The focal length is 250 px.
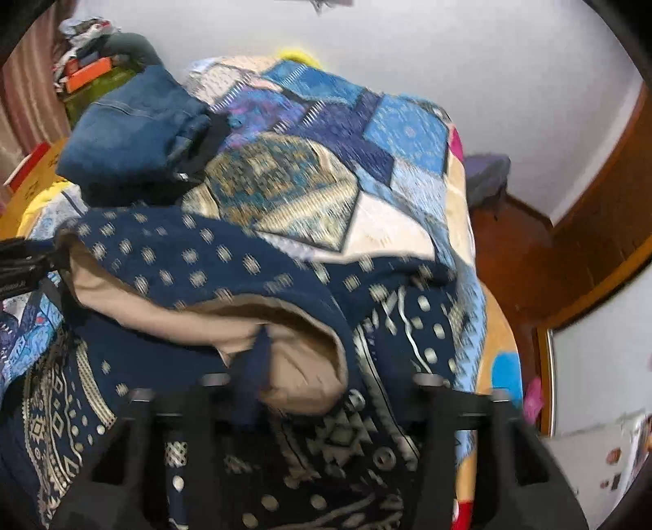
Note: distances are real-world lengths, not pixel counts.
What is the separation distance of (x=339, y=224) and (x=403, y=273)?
8.5 centimetres

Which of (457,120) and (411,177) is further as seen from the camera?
(457,120)

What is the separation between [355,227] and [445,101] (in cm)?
130.1

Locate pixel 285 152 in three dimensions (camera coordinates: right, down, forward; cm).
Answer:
(-4.2, -15.0, 29.8)

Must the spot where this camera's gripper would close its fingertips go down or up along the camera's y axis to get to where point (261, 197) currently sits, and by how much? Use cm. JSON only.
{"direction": "up", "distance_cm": 11.9}

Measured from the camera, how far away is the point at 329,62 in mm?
961

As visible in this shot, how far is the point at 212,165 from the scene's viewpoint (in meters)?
0.313

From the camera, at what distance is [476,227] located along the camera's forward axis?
113.7 centimetres

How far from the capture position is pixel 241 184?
288 mm

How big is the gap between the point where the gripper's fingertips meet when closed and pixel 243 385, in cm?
5.8

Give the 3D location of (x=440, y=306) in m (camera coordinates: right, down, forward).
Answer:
(0.108, 0.032, 0.201)

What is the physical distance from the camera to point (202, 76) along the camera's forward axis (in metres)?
0.412

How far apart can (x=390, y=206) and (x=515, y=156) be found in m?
1.565

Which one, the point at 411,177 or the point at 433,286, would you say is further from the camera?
the point at 411,177

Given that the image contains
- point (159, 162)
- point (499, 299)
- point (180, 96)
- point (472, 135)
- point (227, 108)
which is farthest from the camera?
point (472, 135)

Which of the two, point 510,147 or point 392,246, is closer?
point 392,246

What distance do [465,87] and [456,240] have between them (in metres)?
1.131

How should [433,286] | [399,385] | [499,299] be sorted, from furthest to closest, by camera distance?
1. [499,299]
2. [433,286]
3. [399,385]

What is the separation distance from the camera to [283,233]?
0.829 ft

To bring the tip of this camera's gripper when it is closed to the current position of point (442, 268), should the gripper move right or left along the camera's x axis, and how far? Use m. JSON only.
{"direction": "right", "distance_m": 0.114}

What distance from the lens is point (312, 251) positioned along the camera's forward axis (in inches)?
9.46

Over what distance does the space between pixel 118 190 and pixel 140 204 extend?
52 mm

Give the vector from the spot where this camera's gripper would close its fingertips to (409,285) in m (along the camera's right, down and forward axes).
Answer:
(0.078, -0.023, 0.079)

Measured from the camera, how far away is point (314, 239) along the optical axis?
246 millimetres

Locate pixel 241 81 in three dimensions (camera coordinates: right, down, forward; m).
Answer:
(-0.174, -0.430, 0.439)

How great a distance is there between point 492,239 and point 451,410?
1.411 m

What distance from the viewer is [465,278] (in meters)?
0.244
